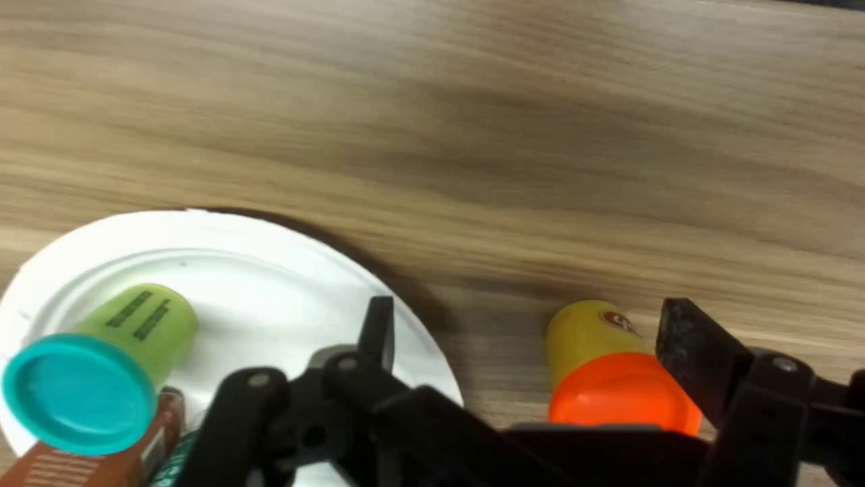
Along the horizontal axis of the image, is the orange lid left or right of the white plate at (278, 293)?
right
If the white plate at (278, 293) were picked up and set down at the green cup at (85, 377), which way would it have moved across the image: left or right?
left
To get the white plate at (278, 293) onto the green cup, is the required image direction down or up?
down
Image-space vertical direction of the orange lid relative to the white plate at (278, 293): up or down?
down
Is the green cup narrower than a width of 2 centimetres? Answer yes or no.
no
